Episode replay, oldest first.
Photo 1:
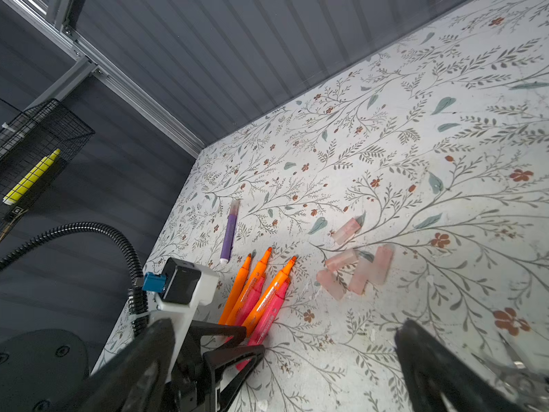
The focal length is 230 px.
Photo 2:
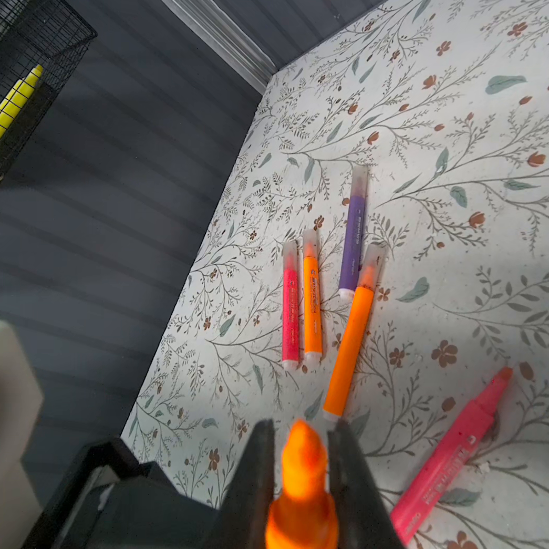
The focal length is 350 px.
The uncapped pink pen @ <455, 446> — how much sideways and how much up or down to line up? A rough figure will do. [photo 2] 8 cm right, 9 cm down
